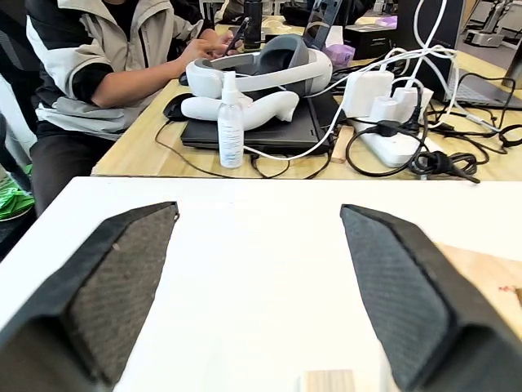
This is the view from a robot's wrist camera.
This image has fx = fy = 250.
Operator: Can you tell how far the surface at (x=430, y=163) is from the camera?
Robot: 38.4 centimeters.
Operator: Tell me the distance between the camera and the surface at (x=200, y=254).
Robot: 28.5 centimeters.
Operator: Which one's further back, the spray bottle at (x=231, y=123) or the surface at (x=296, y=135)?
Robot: The surface at (x=296, y=135).
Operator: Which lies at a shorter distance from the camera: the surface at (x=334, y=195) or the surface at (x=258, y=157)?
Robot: The surface at (x=334, y=195).
